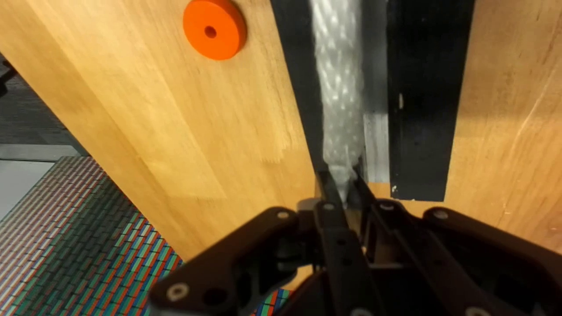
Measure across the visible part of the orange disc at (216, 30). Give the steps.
Actual size ~ 3.8 cm
Opposite edges: (183, 30), (246, 30)
Size in pixels = 246 - 183 = 63 px
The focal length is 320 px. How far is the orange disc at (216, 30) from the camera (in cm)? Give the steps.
Depth = focal length * actual size / size in pixels = 320 * 3.8 / 63 = 19.3 cm
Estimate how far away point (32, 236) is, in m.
1.185
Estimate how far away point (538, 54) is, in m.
0.159
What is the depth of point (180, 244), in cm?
45.8
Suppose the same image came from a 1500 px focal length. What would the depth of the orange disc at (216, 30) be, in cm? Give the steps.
Depth = focal length * actual size / size in pixels = 1500 * 3.8 / 63 = 90.5 cm
